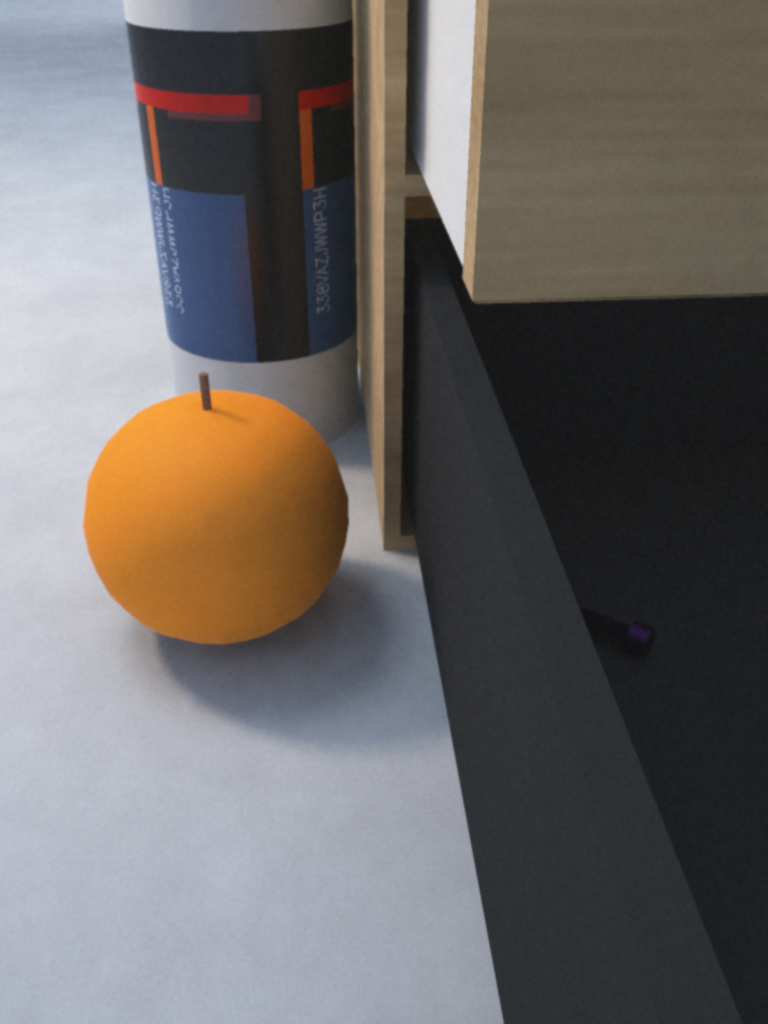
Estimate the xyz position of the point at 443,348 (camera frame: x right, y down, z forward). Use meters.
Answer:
(0.014, -0.039, 0.228)

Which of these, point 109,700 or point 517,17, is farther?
point 109,700

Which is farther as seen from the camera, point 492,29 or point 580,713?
point 492,29

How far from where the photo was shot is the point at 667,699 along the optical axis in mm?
250

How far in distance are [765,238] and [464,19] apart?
0.07 metres

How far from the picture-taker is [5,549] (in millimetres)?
321

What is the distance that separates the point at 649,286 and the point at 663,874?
4.19 inches

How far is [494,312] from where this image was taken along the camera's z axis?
1.078 feet

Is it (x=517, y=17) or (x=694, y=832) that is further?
(x=694, y=832)

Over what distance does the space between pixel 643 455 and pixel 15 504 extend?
23.2 centimetres

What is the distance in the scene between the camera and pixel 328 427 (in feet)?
1.24

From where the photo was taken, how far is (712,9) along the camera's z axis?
14.9cm

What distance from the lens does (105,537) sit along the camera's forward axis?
249mm

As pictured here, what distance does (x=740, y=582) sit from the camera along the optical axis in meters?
0.29

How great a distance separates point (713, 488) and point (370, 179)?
0.16m

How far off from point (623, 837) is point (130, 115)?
3.162 feet

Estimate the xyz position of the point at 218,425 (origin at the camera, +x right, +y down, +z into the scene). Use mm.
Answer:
(-44, -23, 251)

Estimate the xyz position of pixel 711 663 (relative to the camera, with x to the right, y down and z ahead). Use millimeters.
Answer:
(90, 42, 262)

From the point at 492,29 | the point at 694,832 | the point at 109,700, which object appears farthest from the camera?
the point at 109,700

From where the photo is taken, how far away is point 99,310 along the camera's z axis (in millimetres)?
502

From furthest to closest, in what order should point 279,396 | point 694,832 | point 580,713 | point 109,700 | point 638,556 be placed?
point 279,396
point 638,556
point 109,700
point 694,832
point 580,713

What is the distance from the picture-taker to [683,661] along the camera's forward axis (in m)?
0.26

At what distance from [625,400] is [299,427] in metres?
0.14
